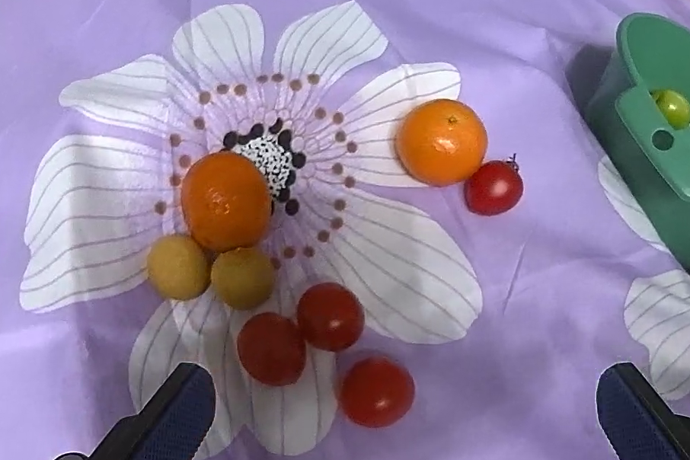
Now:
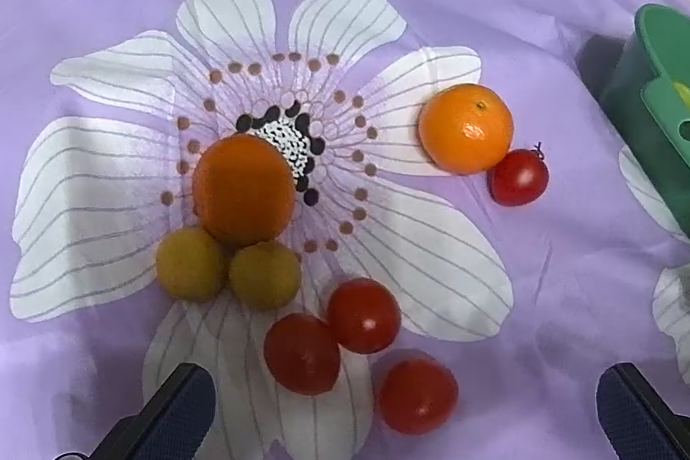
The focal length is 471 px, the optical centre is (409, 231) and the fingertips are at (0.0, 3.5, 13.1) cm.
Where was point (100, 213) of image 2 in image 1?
[100, 221]
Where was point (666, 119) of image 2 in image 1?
[639, 129]
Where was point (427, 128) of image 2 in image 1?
[404, 142]
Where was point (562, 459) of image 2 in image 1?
out of view
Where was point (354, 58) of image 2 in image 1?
[334, 77]
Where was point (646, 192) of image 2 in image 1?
[625, 202]
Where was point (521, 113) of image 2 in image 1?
[497, 126]
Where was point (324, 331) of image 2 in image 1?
[292, 329]
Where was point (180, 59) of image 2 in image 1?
[173, 82]
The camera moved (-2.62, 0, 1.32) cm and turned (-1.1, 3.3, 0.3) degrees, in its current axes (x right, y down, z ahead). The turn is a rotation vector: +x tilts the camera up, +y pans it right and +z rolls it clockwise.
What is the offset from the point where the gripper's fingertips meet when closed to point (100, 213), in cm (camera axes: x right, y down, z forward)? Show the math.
Match in image 1: (100, 221)
Lens distortion: too large to triangulate
Depth ~ 14.8 cm
Right of the camera ~ -11.5 cm
Down from the camera ~ -0.6 cm
Offset = (right, down, depth) - fingertips = (-11.5, -0.6, 14.8) - (0.0, 3.5, 13.1) = (-11.5, -4.1, 1.7) cm
Between the fingers? no
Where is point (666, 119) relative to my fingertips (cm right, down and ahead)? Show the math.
Match in image 1: (639, 129)
Lens distortion: too large to triangulate
Depth ~ 21.1 cm
Right of the camera ~ 13.1 cm
Down from the camera ~ -5.7 cm
Offset = (right, down, depth) - fingertips = (13.1, -5.7, 21.1) - (0.0, 3.5, 13.1) = (13.1, -9.2, 8.0) cm
Between the fingers? no
